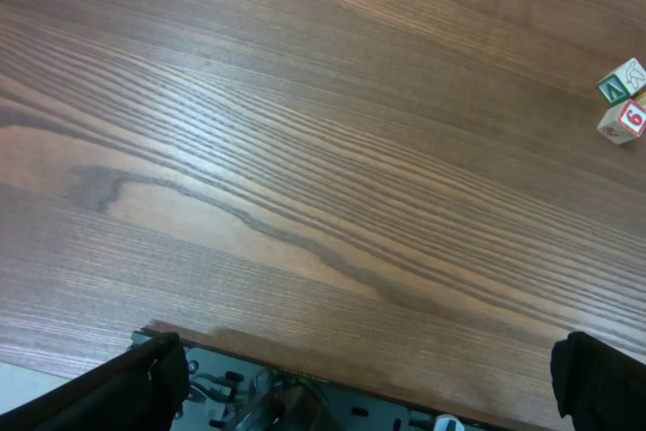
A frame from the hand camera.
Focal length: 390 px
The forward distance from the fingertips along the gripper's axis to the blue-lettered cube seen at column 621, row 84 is 13.4 inches.
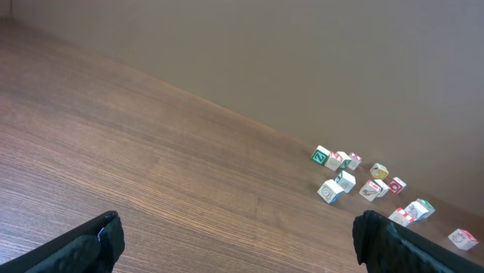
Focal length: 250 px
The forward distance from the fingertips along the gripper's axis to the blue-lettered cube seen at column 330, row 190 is 11.5 inches.
